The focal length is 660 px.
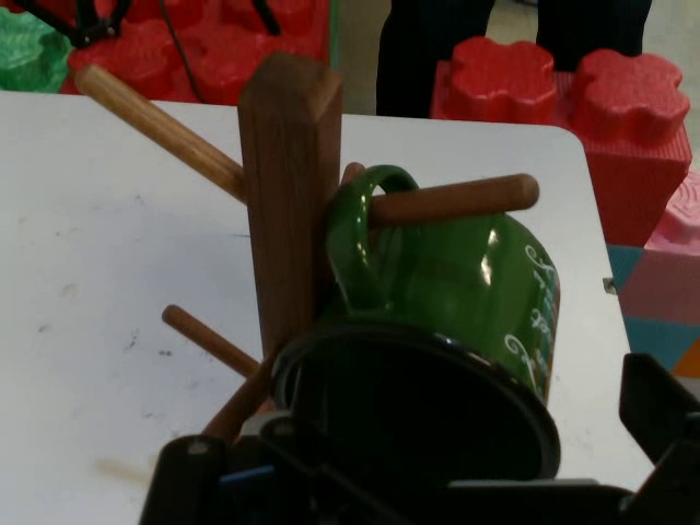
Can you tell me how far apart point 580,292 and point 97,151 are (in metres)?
0.45

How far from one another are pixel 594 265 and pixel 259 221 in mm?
414

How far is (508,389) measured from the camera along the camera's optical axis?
18.1 cm

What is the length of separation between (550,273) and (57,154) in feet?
1.73

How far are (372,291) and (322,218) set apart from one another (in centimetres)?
2.8

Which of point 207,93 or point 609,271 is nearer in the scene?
point 609,271

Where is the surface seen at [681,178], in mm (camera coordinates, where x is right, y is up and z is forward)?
(386, 97, 779)

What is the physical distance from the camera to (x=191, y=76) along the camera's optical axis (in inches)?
30.02

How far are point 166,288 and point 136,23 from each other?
47.2cm

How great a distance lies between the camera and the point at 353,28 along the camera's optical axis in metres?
1.76

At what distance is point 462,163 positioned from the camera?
2.036 ft

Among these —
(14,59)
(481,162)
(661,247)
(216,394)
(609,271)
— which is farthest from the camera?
(661,247)

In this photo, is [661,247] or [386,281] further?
[661,247]

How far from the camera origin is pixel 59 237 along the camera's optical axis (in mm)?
554

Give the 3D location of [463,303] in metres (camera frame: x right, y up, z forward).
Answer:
(0.033, -0.012, 0.192)

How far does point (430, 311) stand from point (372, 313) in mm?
17

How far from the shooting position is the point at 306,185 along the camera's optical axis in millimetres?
186

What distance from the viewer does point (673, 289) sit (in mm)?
932

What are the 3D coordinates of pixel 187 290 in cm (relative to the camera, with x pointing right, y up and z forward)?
(-12.9, -2.3, 52.2)

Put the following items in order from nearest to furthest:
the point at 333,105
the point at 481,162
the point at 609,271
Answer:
the point at 333,105 → the point at 609,271 → the point at 481,162

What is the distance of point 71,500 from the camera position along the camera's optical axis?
1.363 feet

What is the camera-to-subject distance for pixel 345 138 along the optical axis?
64.0 centimetres

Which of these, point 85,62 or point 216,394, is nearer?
point 216,394
